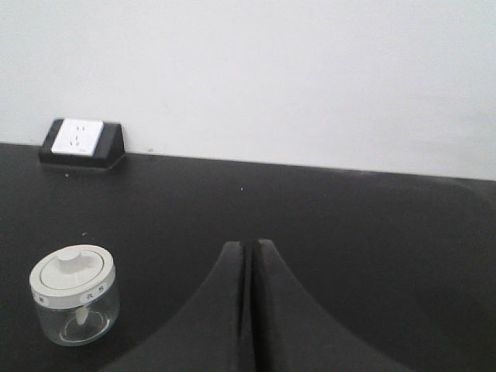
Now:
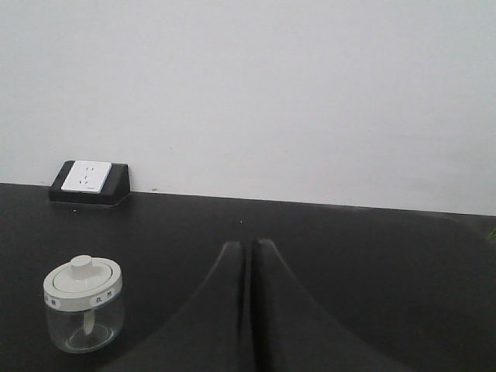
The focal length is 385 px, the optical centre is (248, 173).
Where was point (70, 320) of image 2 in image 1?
[62, 314]
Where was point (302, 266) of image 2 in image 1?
[306, 241]
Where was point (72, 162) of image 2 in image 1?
[61, 120]
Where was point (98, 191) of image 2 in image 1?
[91, 154]
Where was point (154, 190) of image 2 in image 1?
[150, 151]
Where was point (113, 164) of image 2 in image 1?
[105, 124]
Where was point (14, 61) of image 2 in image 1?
out of view
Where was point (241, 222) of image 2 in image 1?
[242, 189]
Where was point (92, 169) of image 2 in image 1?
[83, 129]
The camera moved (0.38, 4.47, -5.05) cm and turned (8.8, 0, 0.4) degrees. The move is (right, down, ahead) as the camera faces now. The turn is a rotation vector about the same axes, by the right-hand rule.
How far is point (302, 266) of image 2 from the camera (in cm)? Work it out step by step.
Match in image 1: (306, 241)
Lens distortion: small
With the camera's turn undone = (306, 241) rotated by (-8.8, 0, -0.4) degrees = (309, 304)
Disparity in y = 304 - 266 = 38 px
Pixels from centre = 304 - 173 = 131 px
Depth = (focal length * move down - pixels from centre * move ahead) / disparity = (385 * 4.47 - 131 * (-5.05)) / 38 = (1720.95 - (-661.55)) / 38 = 2382.5 / 38 = 62.7 cm
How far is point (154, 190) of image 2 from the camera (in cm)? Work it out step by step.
Match in image 1: (150, 151)
Lens distortion: small
With the camera's turn undone = (150, 151) rotated by (-8.8, 0, -0.4) degrees = (150, 211)
Disparity in y = 211 - 190 = 21 px
Pixels from centre = 211 - 173 = 38 px
Depth = (focal length * move down - pixels from centre * move ahead) / disparity = (385 * 4.47 - 38 * (-5.05)) / 21 = (1720.95 - (-191.9)) / 21 = 1912.85 / 21 = 91.1 cm
